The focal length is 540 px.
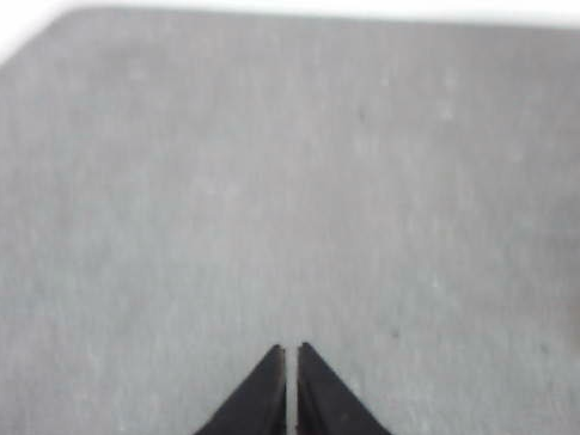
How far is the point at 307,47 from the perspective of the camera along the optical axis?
1.976 feet

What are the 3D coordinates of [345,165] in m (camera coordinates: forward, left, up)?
(0.404, -0.041, 0.039)

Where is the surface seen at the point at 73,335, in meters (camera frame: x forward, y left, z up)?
(0.265, 0.106, -0.058)

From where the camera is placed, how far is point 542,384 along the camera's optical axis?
25.2 cm

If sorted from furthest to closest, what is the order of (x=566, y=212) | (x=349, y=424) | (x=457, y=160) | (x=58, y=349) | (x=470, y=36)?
1. (x=470, y=36)
2. (x=457, y=160)
3. (x=566, y=212)
4. (x=58, y=349)
5. (x=349, y=424)

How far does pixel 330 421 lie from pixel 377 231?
260 mm

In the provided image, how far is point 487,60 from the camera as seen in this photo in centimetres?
58.7

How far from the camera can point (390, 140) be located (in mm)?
438

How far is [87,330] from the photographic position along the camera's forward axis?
0.268 m

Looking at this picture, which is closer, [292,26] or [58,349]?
[58,349]

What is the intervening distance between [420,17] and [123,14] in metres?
0.367

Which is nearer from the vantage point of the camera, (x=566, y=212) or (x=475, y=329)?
(x=475, y=329)

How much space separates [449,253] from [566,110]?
25.7 cm

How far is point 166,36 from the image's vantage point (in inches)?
24.02

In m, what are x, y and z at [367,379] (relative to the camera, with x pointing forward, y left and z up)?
(0.250, -0.036, -0.075)

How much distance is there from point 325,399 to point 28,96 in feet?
1.535

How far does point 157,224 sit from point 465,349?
194 mm

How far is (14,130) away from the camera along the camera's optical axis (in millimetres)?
427

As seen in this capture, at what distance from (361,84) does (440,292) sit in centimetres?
28.4

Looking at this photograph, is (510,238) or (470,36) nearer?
(510,238)

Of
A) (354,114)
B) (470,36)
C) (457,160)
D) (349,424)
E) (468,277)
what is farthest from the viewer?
(470,36)

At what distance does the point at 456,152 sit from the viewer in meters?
0.426

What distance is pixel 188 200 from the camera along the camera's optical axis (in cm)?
36.1
